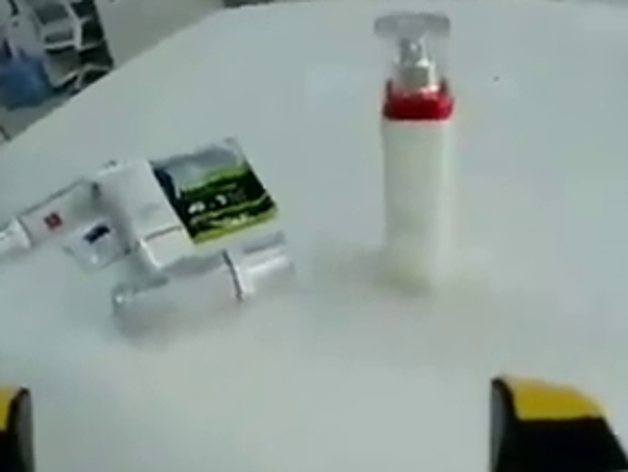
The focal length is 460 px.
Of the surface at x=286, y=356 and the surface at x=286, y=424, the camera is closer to the surface at x=286, y=424.
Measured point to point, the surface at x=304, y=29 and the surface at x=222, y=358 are 29 inches apart.
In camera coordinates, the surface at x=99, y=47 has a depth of 120 inches.
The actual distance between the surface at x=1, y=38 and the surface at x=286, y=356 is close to 181 inches.
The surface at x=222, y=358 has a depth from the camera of 11 inches.
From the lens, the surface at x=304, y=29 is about 33 inches away.
